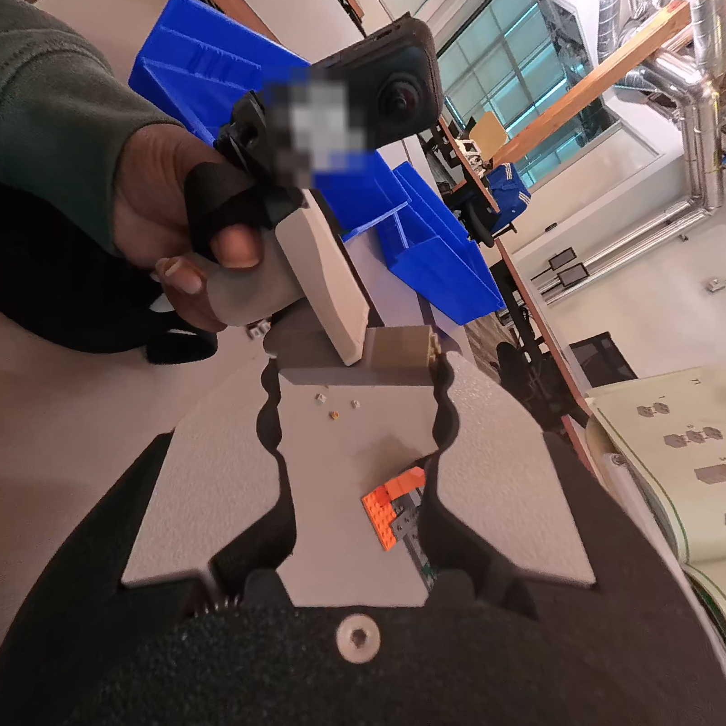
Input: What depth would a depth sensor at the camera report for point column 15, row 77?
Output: approximately 17.0 cm
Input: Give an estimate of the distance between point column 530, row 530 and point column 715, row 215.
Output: approximately 606.0 cm
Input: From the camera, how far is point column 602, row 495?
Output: approximately 7.3 cm
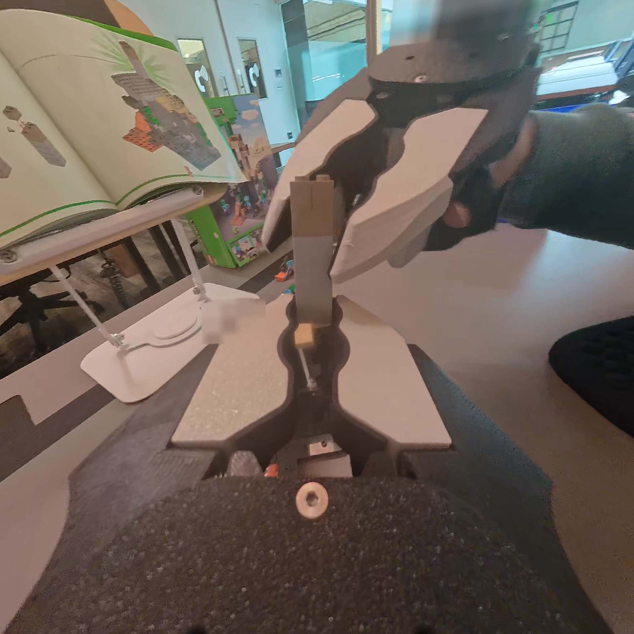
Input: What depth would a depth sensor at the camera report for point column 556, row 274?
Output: approximately 36.8 cm
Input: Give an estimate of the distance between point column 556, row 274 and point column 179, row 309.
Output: approximately 56.4 cm
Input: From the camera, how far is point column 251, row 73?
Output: approximately 467.4 cm
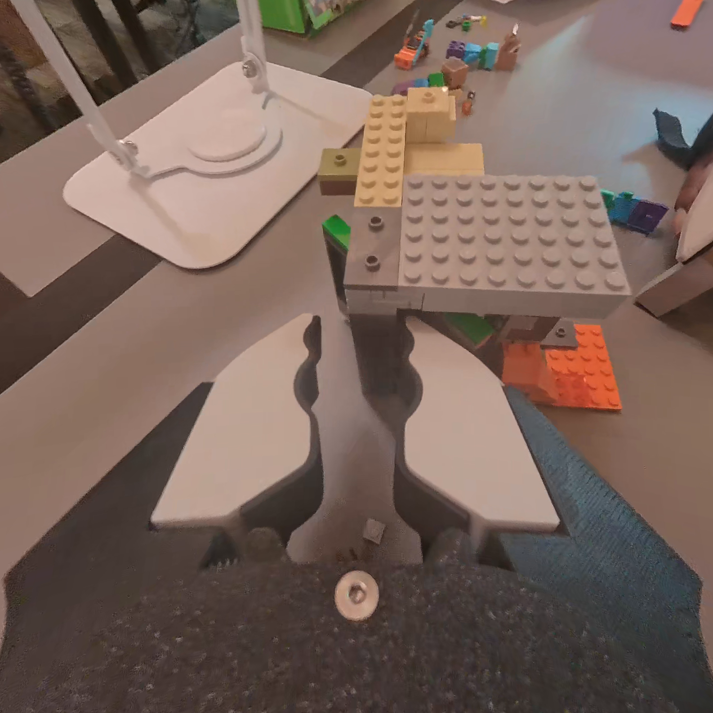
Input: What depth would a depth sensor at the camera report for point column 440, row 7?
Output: approximately 37.8 cm
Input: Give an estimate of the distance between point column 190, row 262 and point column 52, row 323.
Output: approximately 9.0 cm
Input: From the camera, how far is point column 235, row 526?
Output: approximately 6.3 cm
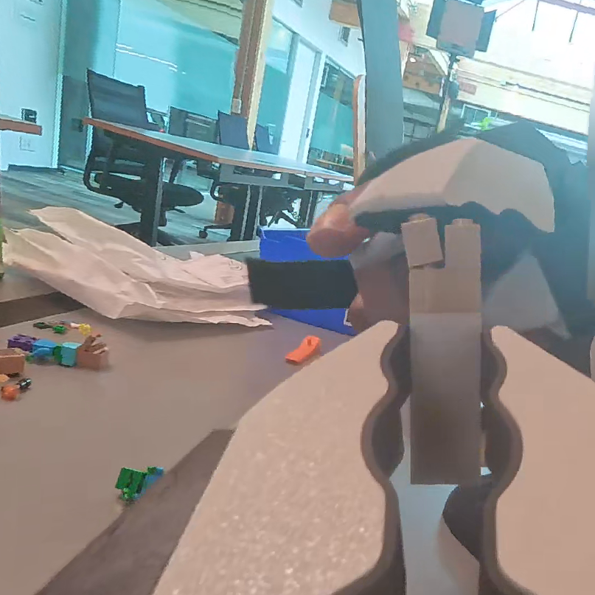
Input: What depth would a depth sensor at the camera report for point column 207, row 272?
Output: approximately 75.8 cm
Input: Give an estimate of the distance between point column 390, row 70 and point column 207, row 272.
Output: approximately 77.7 cm
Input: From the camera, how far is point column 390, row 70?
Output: approximately 131.7 cm
